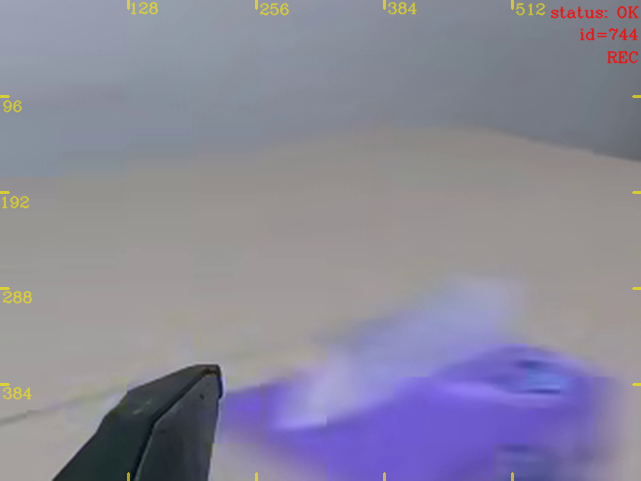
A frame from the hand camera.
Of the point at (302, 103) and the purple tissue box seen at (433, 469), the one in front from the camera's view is the purple tissue box seen at (433, 469).
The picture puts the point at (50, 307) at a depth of 0.560 metres.
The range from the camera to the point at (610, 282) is 0.540 metres.
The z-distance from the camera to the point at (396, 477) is 0.226 metres.
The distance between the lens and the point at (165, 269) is 0.626 metres.
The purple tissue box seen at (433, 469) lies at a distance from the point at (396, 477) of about 0.013 metres.
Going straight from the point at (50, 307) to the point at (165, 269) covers 0.094 metres.
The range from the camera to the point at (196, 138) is 1.332 metres.
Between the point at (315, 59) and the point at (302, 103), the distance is 0.074 metres.
